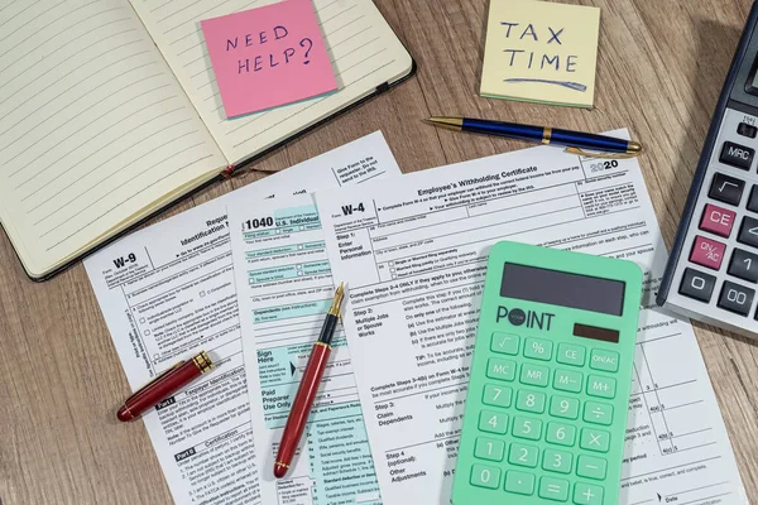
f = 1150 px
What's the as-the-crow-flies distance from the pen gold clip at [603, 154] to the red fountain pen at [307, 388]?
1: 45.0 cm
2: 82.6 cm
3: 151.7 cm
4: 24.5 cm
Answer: 4
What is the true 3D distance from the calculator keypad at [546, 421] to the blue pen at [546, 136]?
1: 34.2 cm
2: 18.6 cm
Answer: 2
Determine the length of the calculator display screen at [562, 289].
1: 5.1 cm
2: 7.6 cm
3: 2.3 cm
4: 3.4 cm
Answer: 2
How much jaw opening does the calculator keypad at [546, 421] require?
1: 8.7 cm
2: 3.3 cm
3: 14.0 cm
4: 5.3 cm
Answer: 1
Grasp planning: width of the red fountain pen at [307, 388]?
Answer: 1.1 cm.
